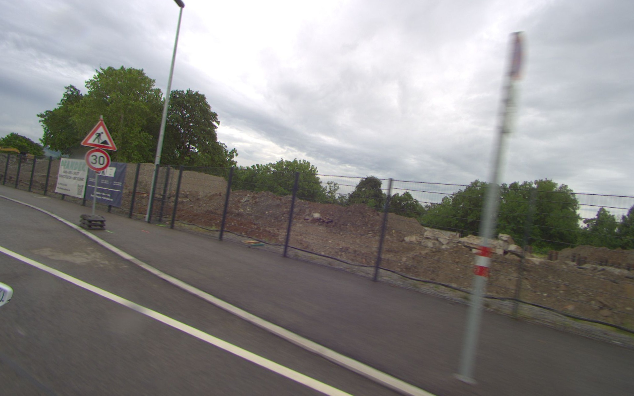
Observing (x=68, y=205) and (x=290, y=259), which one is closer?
(x=290, y=259)

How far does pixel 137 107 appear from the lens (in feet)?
188

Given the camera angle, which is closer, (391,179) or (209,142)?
(391,179)

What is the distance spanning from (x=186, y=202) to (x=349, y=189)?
91.7 ft

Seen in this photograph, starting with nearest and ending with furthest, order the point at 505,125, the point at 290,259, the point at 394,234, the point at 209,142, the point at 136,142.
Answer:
the point at 505,125
the point at 290,259
the point at 394,234
the point at 136,142
the point at 209,142

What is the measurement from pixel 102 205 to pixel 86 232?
6578 mm

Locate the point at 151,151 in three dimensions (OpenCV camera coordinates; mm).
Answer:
(-33707, -10769, 65626)

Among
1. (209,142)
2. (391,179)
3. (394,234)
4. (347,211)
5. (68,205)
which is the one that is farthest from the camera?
(209,142)

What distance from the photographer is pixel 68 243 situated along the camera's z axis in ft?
22.4

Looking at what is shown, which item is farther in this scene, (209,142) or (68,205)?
(209,142)

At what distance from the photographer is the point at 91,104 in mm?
54975

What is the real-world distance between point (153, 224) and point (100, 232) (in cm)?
297

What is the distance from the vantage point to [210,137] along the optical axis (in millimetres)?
68082

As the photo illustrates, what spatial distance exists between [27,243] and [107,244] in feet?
4.41

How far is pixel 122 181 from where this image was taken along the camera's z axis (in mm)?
13114

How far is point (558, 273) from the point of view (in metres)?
13.5

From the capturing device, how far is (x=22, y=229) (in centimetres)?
775

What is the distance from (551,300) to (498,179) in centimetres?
1215

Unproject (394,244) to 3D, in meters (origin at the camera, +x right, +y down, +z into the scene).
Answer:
(4.72, 2.25, 20.13)

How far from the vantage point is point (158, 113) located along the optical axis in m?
62.3

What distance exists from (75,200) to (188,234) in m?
10.6

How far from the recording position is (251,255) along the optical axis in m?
7.90

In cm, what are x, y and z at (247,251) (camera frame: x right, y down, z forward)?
(-179, 110, 824)
